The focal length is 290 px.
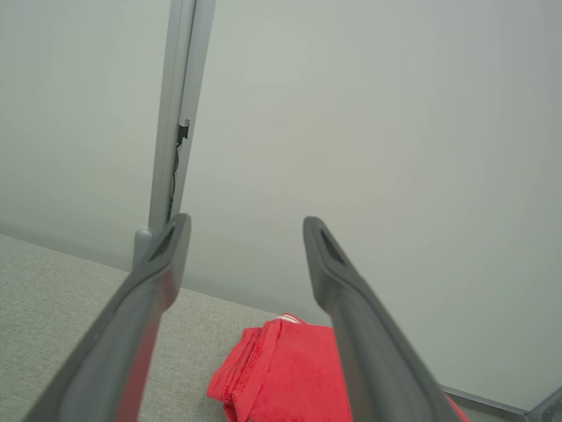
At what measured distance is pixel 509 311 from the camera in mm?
657

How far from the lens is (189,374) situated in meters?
0.259

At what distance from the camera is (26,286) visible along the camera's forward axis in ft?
0.897

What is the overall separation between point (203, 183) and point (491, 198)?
530 mm

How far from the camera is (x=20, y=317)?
24.2 cm

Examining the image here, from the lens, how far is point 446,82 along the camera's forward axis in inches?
18.21

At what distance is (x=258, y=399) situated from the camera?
8.18 inches

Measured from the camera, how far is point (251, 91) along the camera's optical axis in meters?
0.473

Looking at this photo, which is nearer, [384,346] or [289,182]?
[384,346]

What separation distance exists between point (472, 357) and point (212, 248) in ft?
2.224

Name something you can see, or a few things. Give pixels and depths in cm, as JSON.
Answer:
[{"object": "red cloth", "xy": [281, 370], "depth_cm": 23.7}]

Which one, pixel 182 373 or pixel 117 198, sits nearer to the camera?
pixel 182 373

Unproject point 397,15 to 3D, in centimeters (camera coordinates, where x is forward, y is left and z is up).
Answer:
(42.3, -16.8, 28.4)

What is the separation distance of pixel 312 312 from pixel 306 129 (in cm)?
42.6

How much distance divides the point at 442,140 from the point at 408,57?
0.489 ft

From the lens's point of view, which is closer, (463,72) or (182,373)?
(182,373)

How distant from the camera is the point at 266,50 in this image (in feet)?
1.461

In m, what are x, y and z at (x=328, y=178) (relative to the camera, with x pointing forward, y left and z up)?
(0.539, -0.086, 0.061)
